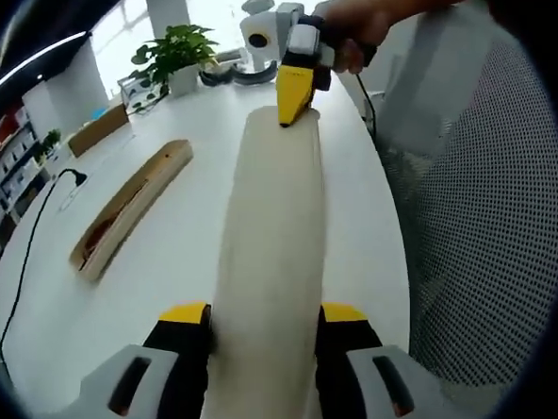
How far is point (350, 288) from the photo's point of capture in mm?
128

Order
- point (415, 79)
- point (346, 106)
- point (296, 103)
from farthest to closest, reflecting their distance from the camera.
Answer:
point (346, 106) > point (415, 79) > point (296, 103)

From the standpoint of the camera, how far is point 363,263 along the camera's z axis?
14.0cm

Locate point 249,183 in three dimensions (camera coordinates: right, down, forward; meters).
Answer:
(-0.017, -0.015, 0.111)

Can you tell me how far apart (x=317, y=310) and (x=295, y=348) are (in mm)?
23

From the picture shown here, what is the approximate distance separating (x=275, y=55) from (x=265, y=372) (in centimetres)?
28.9

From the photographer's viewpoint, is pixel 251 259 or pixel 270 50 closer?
pixel 251 259

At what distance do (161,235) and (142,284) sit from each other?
0.055m

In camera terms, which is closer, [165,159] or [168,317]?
[168,317]

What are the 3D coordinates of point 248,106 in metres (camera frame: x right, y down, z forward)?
(-0.070, -0.242, 0.419)

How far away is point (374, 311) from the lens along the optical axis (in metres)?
0.114

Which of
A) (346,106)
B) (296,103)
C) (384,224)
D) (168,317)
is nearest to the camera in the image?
(168,317)

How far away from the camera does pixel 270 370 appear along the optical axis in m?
0.074

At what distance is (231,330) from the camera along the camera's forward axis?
0.083m

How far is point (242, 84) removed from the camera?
0.602 metres

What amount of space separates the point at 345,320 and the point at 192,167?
0.254m

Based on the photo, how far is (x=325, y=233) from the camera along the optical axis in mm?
163

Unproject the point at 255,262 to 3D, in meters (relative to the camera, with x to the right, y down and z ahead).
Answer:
(-0.011, 0.026, 0.093)

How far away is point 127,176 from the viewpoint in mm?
268

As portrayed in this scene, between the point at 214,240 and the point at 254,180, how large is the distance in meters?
0.082

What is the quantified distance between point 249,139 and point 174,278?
4.87 inches

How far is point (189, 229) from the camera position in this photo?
0.579 feet

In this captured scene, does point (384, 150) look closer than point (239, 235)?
No
